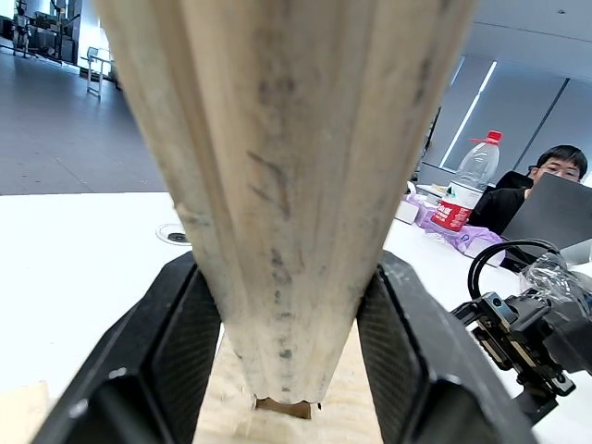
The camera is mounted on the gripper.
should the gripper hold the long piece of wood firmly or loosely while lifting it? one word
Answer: firmly
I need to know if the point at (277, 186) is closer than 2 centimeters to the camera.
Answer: No.
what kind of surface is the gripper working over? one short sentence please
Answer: it's working over a white tabletop.
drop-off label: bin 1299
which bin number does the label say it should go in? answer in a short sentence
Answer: the label says it should go in bin 1299.
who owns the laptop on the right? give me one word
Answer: unknown
